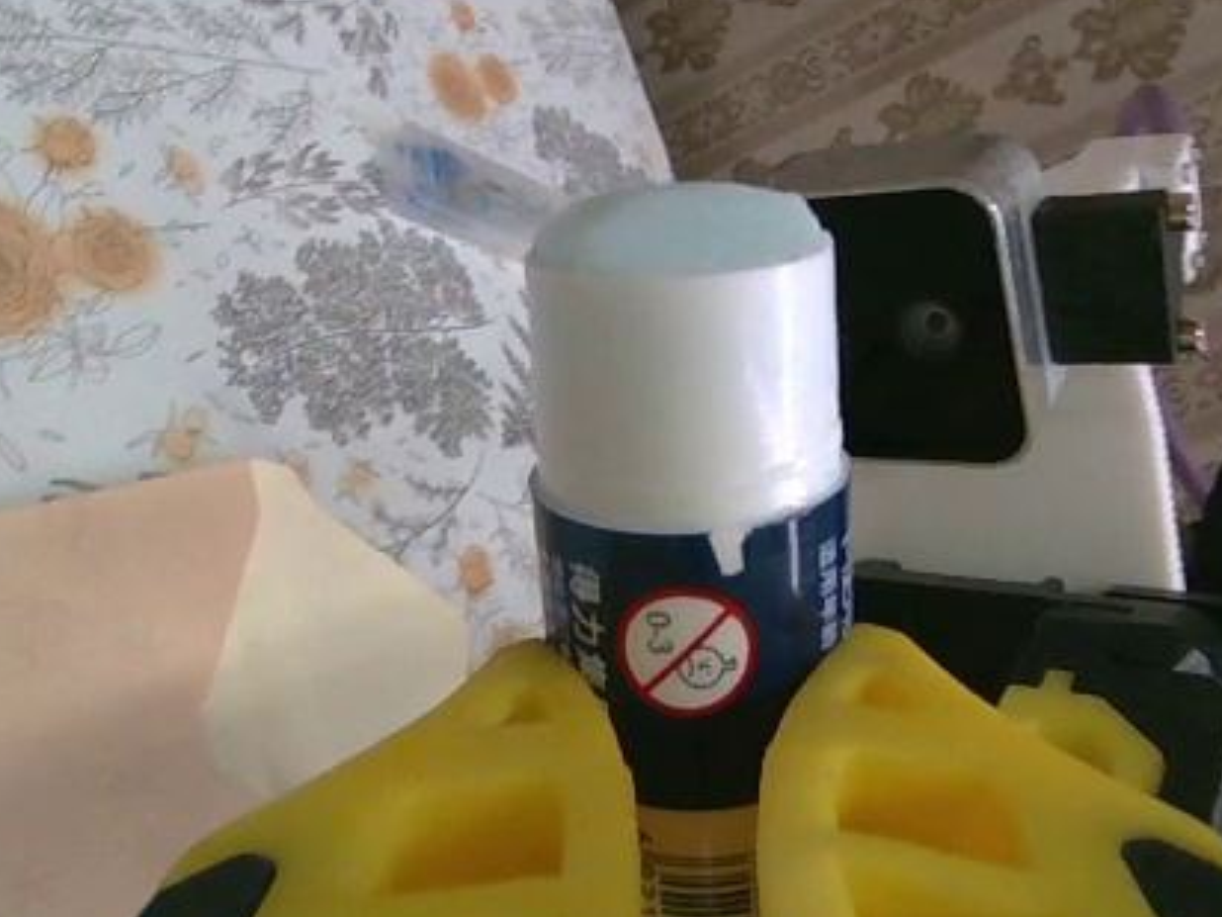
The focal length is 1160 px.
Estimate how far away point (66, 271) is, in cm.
36.4
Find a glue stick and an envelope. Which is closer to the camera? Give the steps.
Glue stick: at (686, 425), depth ≈ 7.8 cm
Envelope: at (167, 648), depth ≈ 33.8 cm
Compare the depths: 7.8 < 33.8
Closer: glue stick
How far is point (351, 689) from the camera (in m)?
0.384
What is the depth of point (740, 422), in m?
0.078
